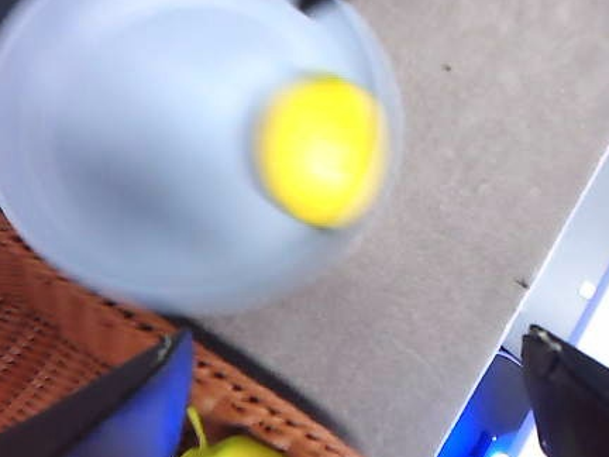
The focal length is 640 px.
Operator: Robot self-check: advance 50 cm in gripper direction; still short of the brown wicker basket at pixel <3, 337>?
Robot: no
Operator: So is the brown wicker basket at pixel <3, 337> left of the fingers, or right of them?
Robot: left
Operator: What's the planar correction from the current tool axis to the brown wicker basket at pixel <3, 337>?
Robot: left by 20.4 cm, then down by 12.0 cm
